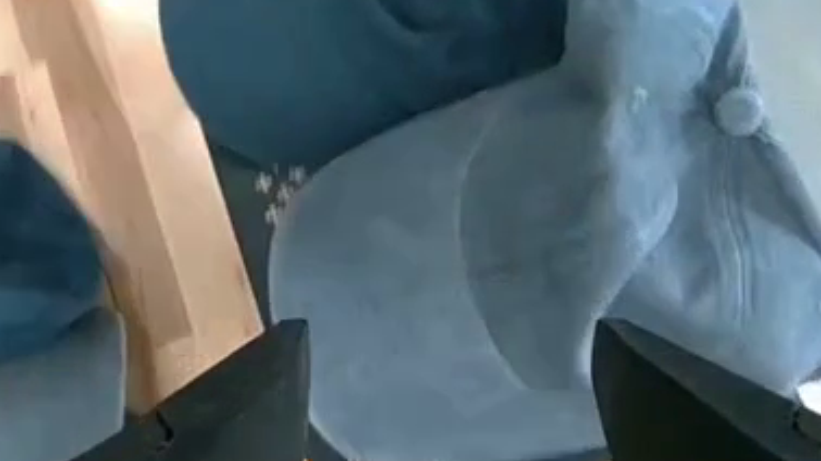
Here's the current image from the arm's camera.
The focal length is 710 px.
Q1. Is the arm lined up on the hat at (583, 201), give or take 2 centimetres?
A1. No

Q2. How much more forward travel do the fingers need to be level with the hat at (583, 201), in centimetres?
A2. 11.7 centimetres

